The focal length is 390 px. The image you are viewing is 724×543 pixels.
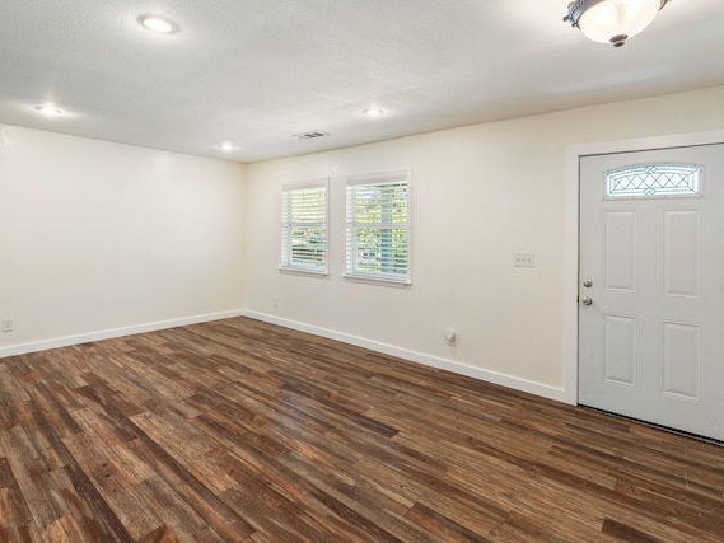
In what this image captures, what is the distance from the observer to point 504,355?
3.77m

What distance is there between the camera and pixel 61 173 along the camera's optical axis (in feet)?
15.1

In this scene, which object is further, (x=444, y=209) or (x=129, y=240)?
(x=129, y=240)

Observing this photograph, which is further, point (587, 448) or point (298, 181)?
point (298, 181)

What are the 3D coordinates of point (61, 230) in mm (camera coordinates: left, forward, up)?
(3594, 4630, 486)

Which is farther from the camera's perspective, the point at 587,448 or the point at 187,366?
the point at 187,366

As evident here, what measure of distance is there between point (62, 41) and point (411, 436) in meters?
3.33

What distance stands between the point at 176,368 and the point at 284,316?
2091 mm

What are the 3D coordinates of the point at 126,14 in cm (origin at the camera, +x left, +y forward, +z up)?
(122, 200, 133)

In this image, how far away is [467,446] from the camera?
2637 mm

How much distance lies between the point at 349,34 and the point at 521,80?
133 cm

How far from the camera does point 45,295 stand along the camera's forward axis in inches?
179

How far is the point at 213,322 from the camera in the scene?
6117mm

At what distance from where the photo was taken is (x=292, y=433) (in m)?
2.77

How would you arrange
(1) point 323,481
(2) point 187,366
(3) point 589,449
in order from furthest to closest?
(2) point 187,366
(3) point 589,449
(1) point 323,481

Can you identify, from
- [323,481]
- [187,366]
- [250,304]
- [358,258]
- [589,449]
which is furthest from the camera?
[250,304]

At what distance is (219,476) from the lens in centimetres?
226

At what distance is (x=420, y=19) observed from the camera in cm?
203

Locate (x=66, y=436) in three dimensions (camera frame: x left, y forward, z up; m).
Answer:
(2.03, 2.66, -1.14)

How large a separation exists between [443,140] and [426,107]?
79 centimetres

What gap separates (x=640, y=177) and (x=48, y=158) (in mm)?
6018

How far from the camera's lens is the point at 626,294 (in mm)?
3137

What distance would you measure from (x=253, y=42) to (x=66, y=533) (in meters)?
2.72
